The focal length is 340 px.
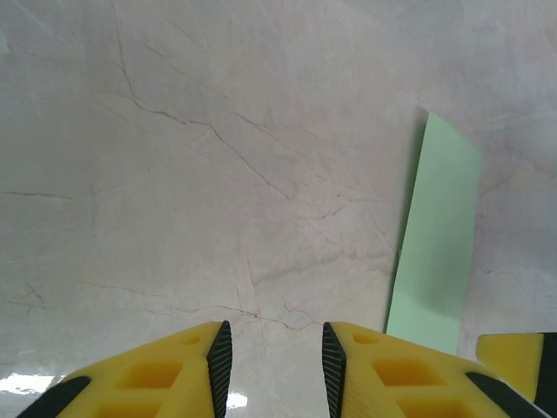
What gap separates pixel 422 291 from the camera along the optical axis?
0.26 m

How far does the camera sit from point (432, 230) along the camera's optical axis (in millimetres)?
268

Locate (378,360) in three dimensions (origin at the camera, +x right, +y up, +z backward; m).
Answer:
(0.021, -0.030, -0.068)

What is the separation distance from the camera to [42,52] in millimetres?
134

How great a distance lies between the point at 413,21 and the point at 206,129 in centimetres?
19.1

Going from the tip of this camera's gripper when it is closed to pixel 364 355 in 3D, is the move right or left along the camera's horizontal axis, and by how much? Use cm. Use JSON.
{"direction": "right", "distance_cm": 1.8}

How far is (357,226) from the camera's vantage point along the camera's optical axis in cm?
22.5

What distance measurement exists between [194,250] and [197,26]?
0.11 metres

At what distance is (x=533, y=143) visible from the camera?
14.20 inches

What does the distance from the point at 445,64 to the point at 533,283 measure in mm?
256

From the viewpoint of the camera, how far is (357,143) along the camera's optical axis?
8.82 inches

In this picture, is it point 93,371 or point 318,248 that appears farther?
point 318,248

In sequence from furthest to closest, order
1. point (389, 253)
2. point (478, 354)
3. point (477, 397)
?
point (389, 253) > point (478, 354) > point (477, 397)

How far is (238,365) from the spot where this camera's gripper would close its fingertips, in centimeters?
10.1

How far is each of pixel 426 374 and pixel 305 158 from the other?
0.15 metres

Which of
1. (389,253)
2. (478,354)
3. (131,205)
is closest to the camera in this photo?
(131,205)

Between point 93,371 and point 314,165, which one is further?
point 314,165

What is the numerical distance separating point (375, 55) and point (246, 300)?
183mm

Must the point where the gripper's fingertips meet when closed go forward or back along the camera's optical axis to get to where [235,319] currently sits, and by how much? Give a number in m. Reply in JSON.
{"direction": "forward", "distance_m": 0.086}

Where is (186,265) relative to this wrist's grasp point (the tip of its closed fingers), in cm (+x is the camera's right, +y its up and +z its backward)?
(-4.3, 0.9, -7.3)

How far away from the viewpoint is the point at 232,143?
0.18 m

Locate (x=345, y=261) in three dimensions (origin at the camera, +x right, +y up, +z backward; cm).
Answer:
(4.7, -3.3, -22.0)

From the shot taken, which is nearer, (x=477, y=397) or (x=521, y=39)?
(x=477, y=397)

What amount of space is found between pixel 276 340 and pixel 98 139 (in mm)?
137

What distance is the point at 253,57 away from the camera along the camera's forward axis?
7.23 inches

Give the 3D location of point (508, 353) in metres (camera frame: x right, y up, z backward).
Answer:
(0.131, -0.080, -0.188)

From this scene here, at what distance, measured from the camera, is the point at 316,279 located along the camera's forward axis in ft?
0.68
